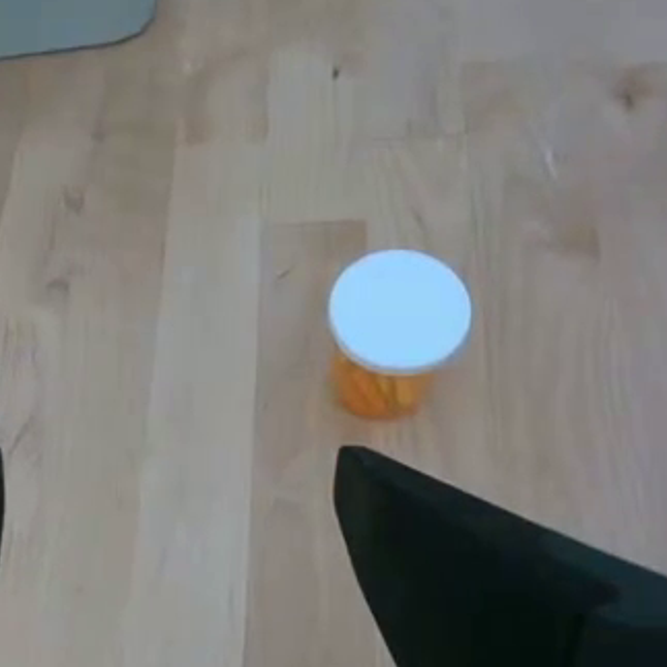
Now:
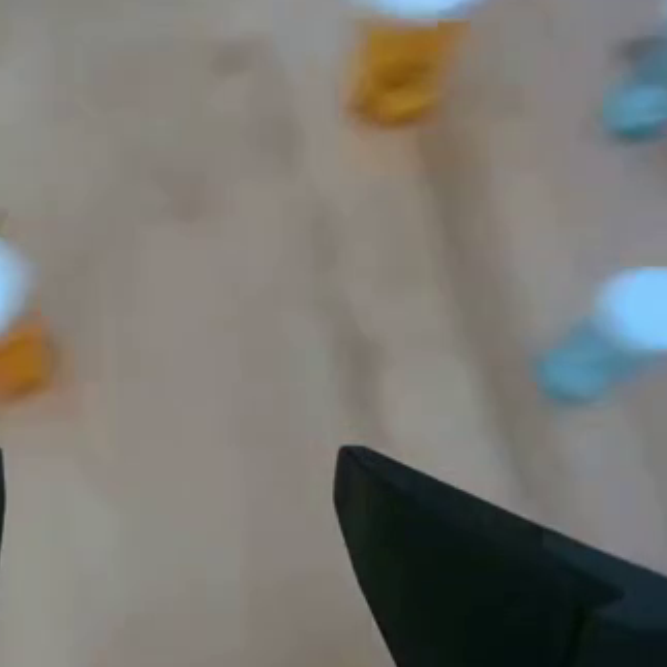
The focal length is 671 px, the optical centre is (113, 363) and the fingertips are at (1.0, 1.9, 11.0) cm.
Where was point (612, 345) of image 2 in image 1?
out of view
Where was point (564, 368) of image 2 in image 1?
out of view
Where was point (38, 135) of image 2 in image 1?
[399, 148]
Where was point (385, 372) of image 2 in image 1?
out of view
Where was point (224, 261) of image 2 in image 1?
[625, 306]
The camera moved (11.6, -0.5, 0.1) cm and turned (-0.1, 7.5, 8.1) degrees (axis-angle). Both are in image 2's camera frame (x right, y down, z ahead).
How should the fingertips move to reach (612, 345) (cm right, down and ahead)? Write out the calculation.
Same point in image 1: out of view, so can't triangulate
Depth ≈ 19.8 cm
Right of the camera ≈ 14.9 cm
Down from the camera ≈ -0.5 cm
Offset = (right, down, depth) - fingertips = (14.9, -0.5, 19.8) - (1.0, 1.9, 11.0) = (13.9, -2.4, 8.8) cm
Is that point where the fingertips would close? no
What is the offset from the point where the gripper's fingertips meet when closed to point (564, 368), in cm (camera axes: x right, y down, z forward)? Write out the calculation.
Same point in image 1: out of view, so can't triangulate
Depth ≈ 22.9 cm
Right of the camera ≈ 15.6 cm
Down from the camera ≈ 0.2 cm
Offset = (right, down, depth) - fingertips = (15.6, 0.2, 22.9) - (1.0, 1.9, 11.0) = (14.6, -1.7, 11.9) cm
Is that point where the fingertips would close? no
